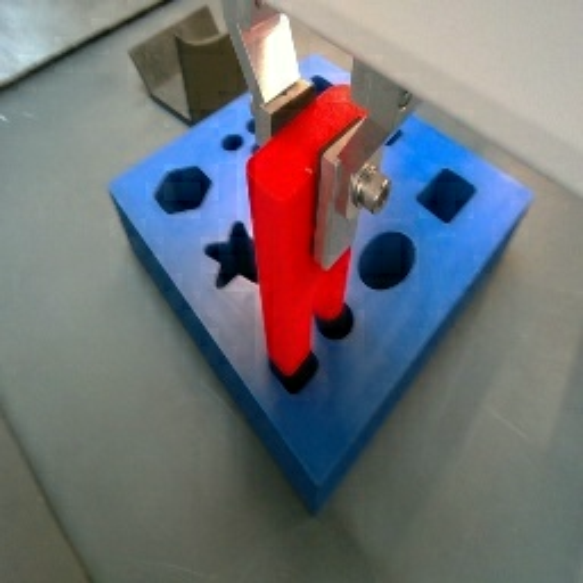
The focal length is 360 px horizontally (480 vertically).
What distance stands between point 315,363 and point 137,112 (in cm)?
33.4

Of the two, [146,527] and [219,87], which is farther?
[219,87]

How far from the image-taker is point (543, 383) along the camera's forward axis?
0.798 feet

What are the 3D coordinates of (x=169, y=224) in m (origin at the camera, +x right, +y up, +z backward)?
(-0.081, 0.037, -0.251)

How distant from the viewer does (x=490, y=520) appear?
0.669ft

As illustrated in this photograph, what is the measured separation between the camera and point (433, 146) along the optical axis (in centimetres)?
28.8

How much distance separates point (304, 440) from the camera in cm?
17.8

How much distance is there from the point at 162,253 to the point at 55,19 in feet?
1.320

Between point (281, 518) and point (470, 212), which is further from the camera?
point (470, 212)

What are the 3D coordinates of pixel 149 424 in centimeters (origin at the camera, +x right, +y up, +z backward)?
(-8.9, -6.5, -23.4)

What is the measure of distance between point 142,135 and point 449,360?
34.6cm

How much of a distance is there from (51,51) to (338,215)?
1.694 feet

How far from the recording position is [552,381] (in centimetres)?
24.4

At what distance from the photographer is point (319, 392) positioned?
0.622 feet

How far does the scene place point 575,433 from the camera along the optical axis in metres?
0.227

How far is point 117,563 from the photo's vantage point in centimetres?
19.7

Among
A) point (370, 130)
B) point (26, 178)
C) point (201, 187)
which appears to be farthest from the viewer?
point (26, 178)

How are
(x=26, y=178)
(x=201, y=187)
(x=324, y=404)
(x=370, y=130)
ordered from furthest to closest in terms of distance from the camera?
(x=26, y=178), (x=201, y=187), (x=324, y=404), (x=370, y=130)

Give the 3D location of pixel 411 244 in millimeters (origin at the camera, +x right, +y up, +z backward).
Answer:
(86, 25, -241)

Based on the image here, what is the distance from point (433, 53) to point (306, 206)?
0.062 metres

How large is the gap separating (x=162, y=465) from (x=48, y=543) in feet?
0.208

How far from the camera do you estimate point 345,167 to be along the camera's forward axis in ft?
0.363

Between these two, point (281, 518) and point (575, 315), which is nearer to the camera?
point (281, 518)
